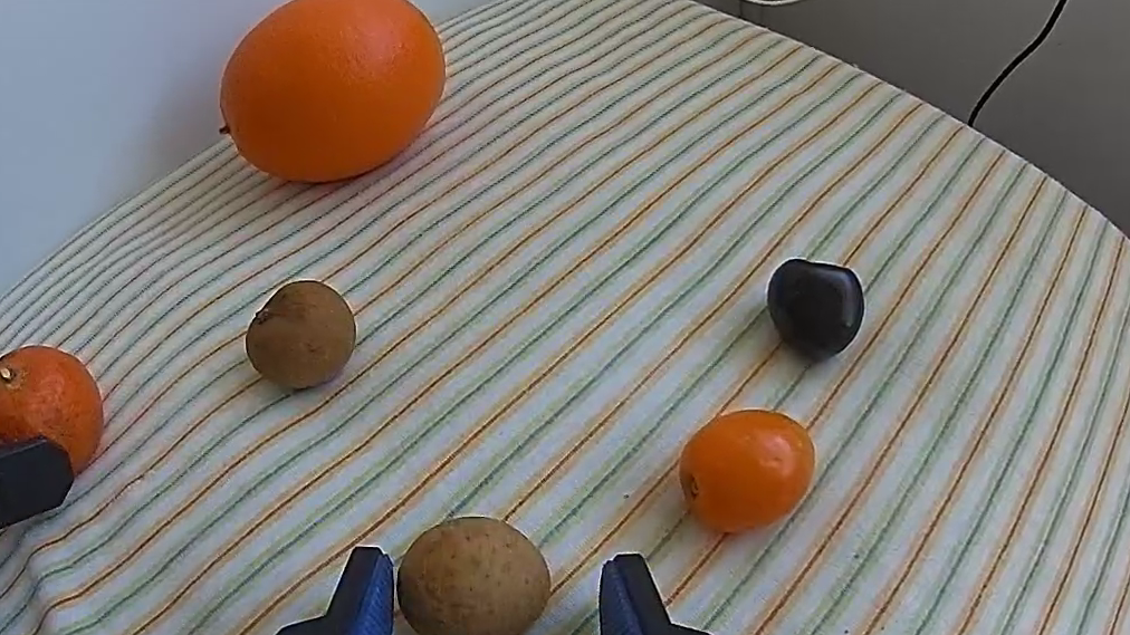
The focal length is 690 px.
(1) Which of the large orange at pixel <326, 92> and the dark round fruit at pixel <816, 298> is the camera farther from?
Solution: The large orange
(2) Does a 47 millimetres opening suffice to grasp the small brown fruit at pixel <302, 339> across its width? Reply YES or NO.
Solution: YES
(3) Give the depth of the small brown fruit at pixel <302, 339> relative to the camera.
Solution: 158 millimetres
